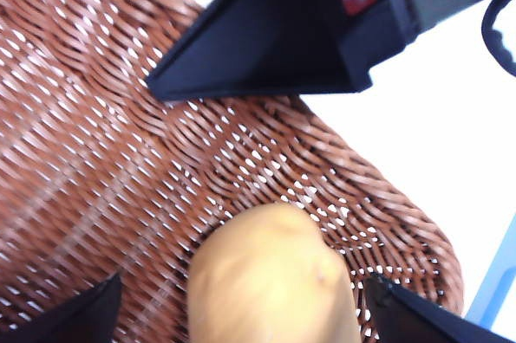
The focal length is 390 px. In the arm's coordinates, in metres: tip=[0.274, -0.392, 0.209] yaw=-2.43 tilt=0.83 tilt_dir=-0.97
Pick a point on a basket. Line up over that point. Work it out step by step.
Basket: pixel (75, 172)
Spot straight below the gripper: (240, 298)
Offset right in the picture ≈ -0.076 m
Offset up in the picture ≈ 0.065 m
Picture right, in the arm's axes = (cos(yaw), sin(yaw)) = (cos(-2.43), sin(-2.43)) = (-0.757, -0.653)
Picture up, in the arm's axes = (-sin(yaw), cos(yaw)) = (0.653, -0.757)
Move = offset right × picture right + offset up × picture up = -0.076 × (-0.757, -0.653) + 0.065 × (0.653, -0.757) = (0.100, 0.000) m
New position = tip + move = (0.274, -0.392) + (0.100, 0.000) = (0.374, -0.392) m
Distance to move = √(0.100² + 0.000²) = 0.100 m
Lined up before moving (within 0.02 m)? 0.100 ≥ 0.02, so no
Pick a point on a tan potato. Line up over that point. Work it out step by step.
Tan potato: pixel (273, 312)
Spot straight below the gripper: (240, 298)
Offset right in the picture ≈ 0.012 m
Offset up in the picture ≈ -0.005 m
Picture right, in the arm's axes = (cos(yaw), sin(yaw)) = (cos(-2.43), sin(-2.43)) = (-0.757, -0.653)
Picture up, in the arm's axes = (-sin(yaw), cos(yaw)) = (0.653, -0.757)
Move = offset right × picture right + offset up × picture up = 0.012 × (-0.757, -0.653) + (-0.005) × (0.653, -0.757) = (-0.012, -0.004) m
New position = tip + move = (0.274, -0.392) + (-0.012, -0.004) = (0.262, -0.396) m
Distance to move = √((-0.012)² + (-0.004)²) = 0.013 m
Lined up before moving (within 0.02 m)? 0.013 < 0.02, so yes
